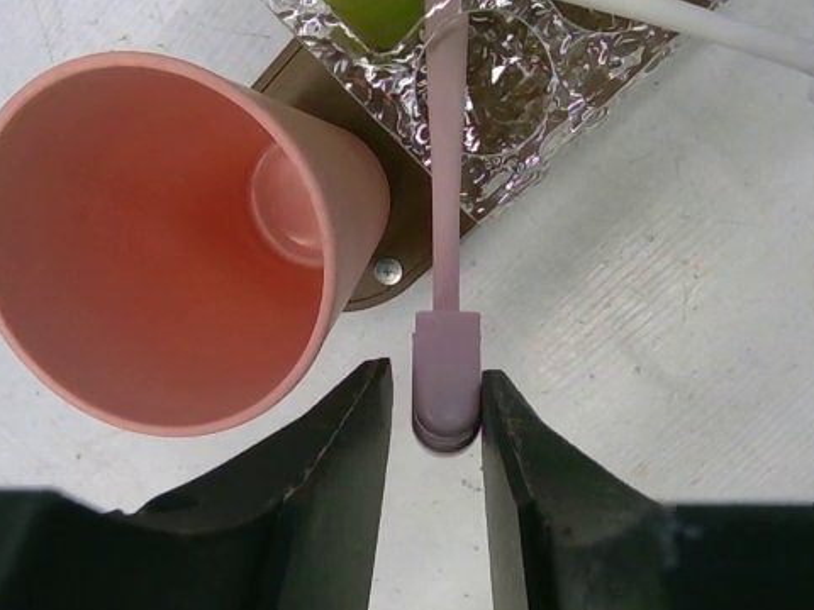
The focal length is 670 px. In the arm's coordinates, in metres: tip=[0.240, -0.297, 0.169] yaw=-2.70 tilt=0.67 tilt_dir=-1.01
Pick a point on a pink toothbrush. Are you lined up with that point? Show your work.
Pink toothbrush: at (446, 402)
Spot straight below the gripper: (433, 380)
Gap right in the image ≈ 0.004 m
Gap up in the image ≈ -0.001 m
Image right, in the arm's axes = (cos(yaw), sin(yaw)) = (cos(-2.70), sin(-2.70)) = (-0.904, -0.427)
Image up, in the arm's axes = (-sin(yaw), cos(yaw)) = (0.427, -0.904)
Move = gap right · image right + gap up · image up = 0.004 · (-0.904, -0.427) + (-0.001) · (0.427, -0.904) = (-0.004, -0.001) m
New position = tip + move = (0.240, -0.297) + (-0.004, -0.001) = (0.236, -0.298) m
Length of the move = √((-0.004)² + (-0.001)²) = 0.004 m
Lined up (within 0.02 m)? 0.004 < 0.02, so yes
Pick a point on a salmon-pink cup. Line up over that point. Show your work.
Salmon-pink cup: at (175, 229)
Spot straight below the gripper: (433, 380)
Gap right in the image ≈ -0.098 m
Gap up in the image ≈ 0.024 m
Image right, in the arm's axes = (cos(yaw), sin(yaw)) = (cos(-2.70), sin(-2.70)) = (-0.904, -0.427)
Image up, in the arm's axes = (-sin(yaw), cos(yaw)) = (0.427, -0.904)
Move = gap right · image right + gap up · image up = -0.098 · (-0.904, -0.427) + 0.024 · (0.427, -0.904) = (0.099, 0.020) m
New position = tip + move = (0.240, -0.297) + (0.099, 0.020) = (0.339, -0.277) m
Length of the move = √(0.099² + 0.020²) = 0.101 m
Lined up before moving (within 0.02 m)? 0.101 ≥ 0.02, so no
